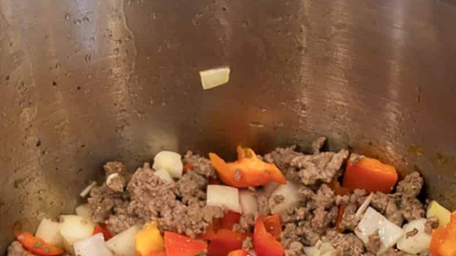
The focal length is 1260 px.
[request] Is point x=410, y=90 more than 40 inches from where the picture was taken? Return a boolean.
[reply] false
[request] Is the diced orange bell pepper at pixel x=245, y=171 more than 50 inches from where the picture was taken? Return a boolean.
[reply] false
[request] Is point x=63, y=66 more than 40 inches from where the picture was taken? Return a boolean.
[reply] false
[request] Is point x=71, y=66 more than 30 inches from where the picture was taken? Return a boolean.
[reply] false
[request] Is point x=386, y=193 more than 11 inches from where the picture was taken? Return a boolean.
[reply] true
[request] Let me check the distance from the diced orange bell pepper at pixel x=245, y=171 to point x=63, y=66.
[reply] It comes to 3.5 inches.
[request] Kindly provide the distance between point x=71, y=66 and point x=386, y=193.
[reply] About 5.7 inches, straight-line.
